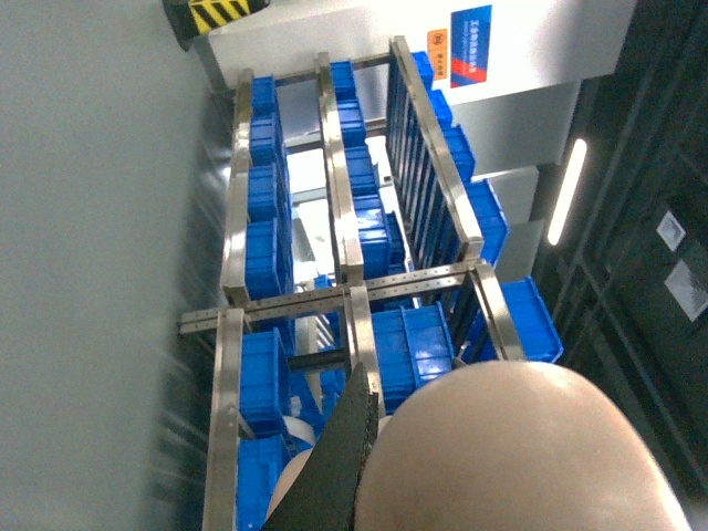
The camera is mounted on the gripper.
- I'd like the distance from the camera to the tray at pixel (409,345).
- About 176.4 centimeters.
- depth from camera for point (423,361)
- Estimated at 172.3 centimeters.
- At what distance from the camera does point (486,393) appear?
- Roughly 8.5 centimeters from the viewpoint.
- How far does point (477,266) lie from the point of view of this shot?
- That's 192.0 centimeters.
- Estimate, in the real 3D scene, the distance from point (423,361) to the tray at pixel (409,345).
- It comes to 8.3 centimeters.
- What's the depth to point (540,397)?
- About 8.2 centimeters.
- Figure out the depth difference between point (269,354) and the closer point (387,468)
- Around 178.5 centimeters, I think.
